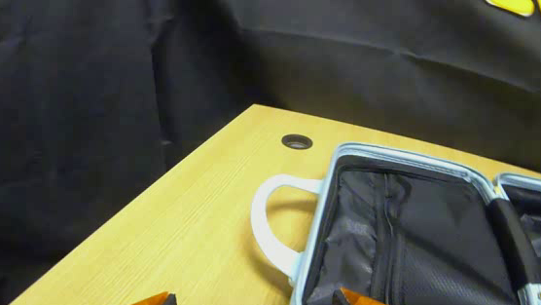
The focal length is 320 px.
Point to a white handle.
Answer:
[260,220]

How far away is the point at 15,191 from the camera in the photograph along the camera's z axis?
488 millimetres

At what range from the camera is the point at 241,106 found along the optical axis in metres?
0.69

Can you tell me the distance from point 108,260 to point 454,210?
390mm

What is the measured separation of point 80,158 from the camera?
0.58m

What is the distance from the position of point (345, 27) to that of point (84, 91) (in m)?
0.53

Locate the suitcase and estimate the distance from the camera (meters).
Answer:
(415, 251), 0.264 meters

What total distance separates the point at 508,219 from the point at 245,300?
1.001 ft

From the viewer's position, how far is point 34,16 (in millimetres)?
393

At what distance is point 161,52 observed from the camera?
612 mm

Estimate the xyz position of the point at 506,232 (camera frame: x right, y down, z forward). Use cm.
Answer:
(26.7, 9.6, 26.0)

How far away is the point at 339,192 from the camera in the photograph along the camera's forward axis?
0.35 meters

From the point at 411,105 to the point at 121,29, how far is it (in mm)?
609

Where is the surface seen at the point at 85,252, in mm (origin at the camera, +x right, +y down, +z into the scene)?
(-196, 118, 267)

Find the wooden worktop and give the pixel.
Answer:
(182,242)

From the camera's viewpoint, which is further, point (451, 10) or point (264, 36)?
point (264, 36)

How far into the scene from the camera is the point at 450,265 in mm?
245

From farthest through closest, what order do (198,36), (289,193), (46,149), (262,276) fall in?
(198,36)
(46,149)
(289,193)
(262,276)

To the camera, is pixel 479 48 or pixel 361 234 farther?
pixel 479 48

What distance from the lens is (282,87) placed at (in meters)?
0.63
